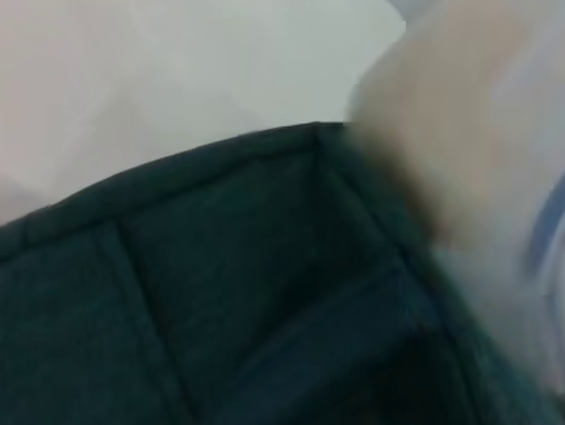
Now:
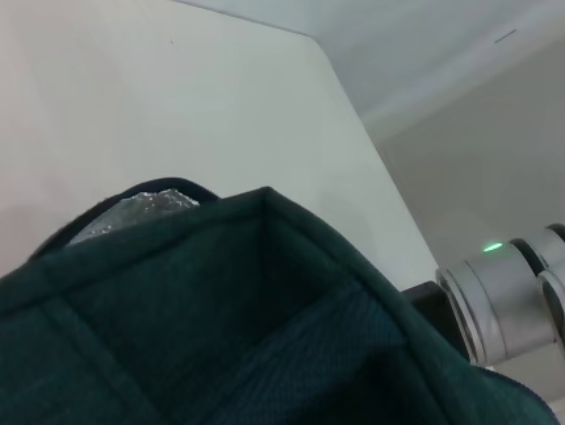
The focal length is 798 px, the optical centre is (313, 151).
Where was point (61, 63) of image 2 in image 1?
[128, 69]
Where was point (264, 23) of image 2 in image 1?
out of view
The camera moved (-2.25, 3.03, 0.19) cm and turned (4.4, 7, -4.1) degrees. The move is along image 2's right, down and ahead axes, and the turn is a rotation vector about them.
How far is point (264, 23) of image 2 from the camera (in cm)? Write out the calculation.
In image 1: out of view, so can't triangulate
Depth ≈ 82.6 cm
